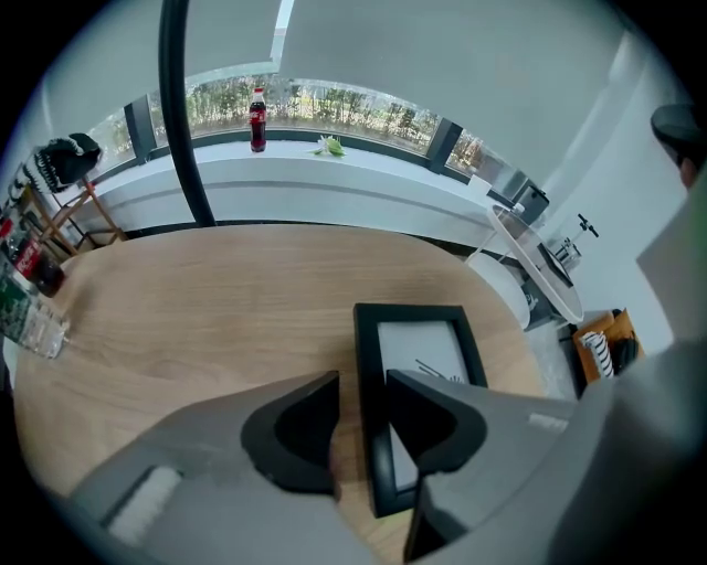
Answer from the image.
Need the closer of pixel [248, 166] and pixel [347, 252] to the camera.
Pixel [347, 252] is closer.
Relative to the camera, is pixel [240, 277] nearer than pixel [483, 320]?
yes
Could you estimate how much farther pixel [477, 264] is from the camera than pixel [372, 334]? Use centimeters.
About 57.7 centimetres.
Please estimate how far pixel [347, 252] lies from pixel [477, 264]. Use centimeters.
About 79.3 centimetres apart.
